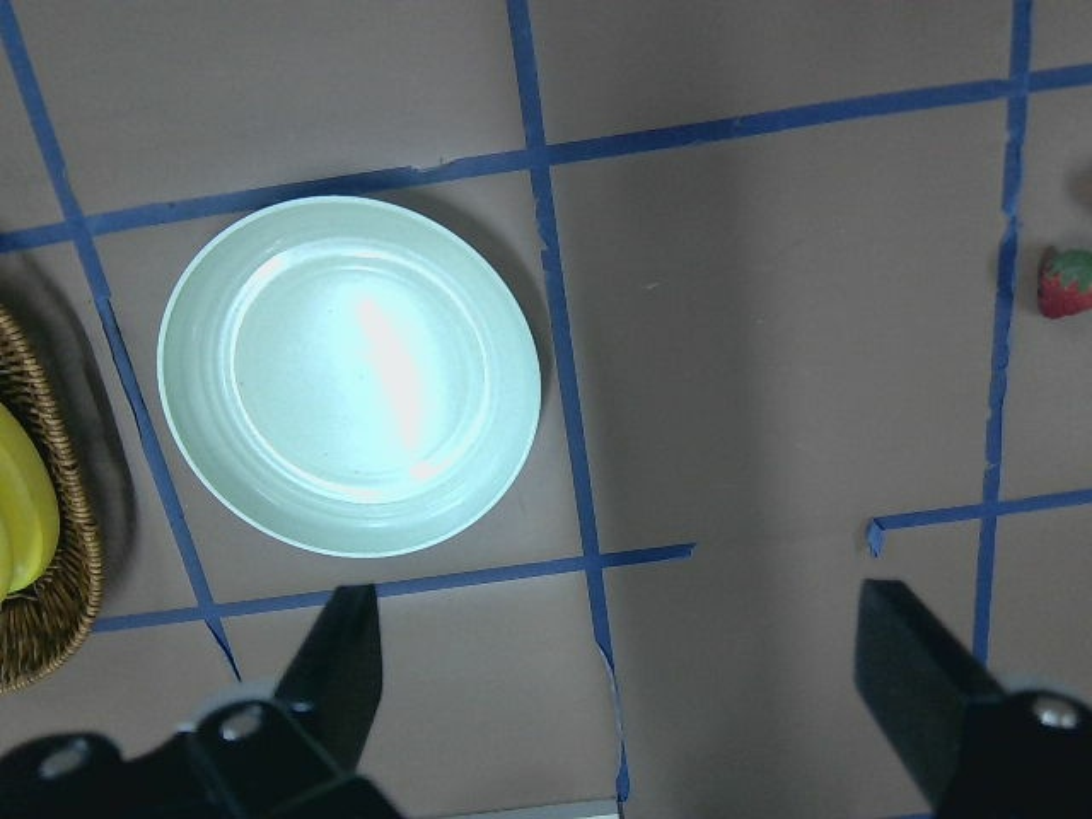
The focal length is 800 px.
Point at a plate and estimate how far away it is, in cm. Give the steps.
Position in the image: (350, 391)
Opposite edges: (174, 289), (522, 463)
Size in pixels = sqrt((522 - 174)^2 + (463 - 289)^2) = 389 px
Actual size: about 19.5 cm
Distance = focal length * actual size / size in pixels = 800 * 19.5 / 389 = 40.1 cm
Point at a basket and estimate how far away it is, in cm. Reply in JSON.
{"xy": [46, 618], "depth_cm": 46.6}
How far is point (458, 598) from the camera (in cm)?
48.8
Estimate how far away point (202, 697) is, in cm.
51.3
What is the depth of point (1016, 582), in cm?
49.2
